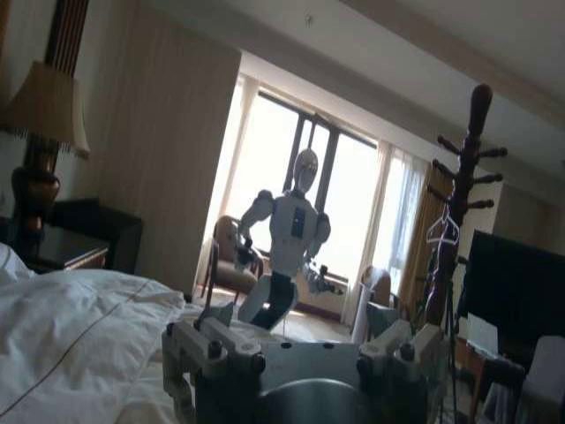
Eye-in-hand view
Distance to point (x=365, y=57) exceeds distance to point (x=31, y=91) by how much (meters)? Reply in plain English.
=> Point (x=365, y=57) is more remote from the camera than point (x=31, y=91) by 1.53 m.
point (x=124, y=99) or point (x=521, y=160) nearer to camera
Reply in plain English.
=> Of point (x=124, y=99) and point (x=521, y=160), the shallower in depth is point (x=124, y=99).
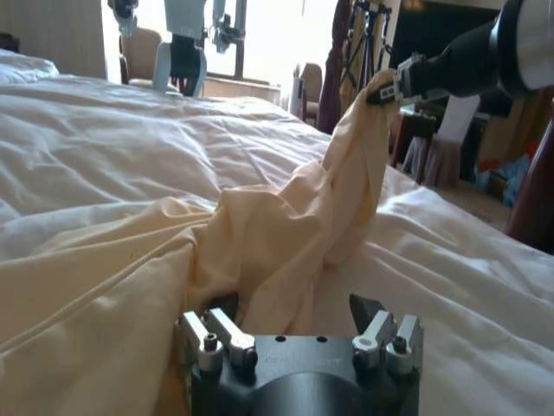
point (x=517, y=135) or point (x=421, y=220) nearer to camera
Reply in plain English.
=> Of point (x=517, y=135) and point (x=421, y=220), the shallower in depth is point (x=421, y=220).
